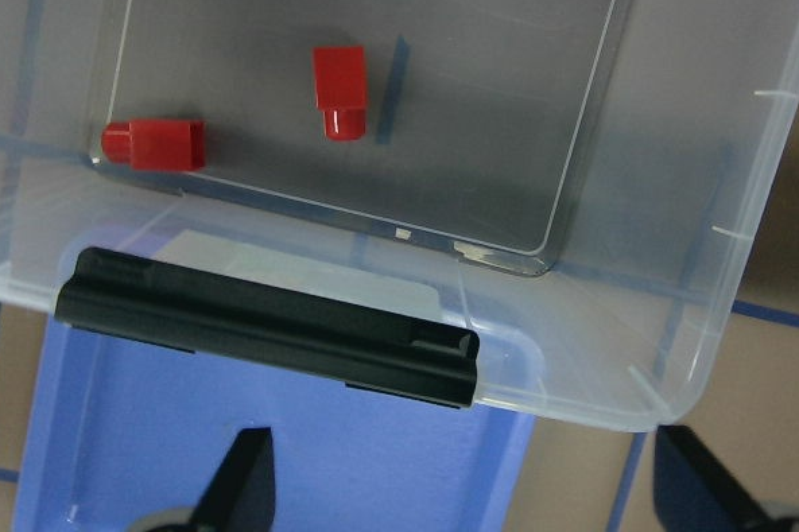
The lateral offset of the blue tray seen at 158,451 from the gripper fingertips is 0.20 m to the left.
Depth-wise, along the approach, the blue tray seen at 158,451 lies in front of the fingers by 0.28 m.
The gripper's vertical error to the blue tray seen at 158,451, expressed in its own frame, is 0.15 m down.
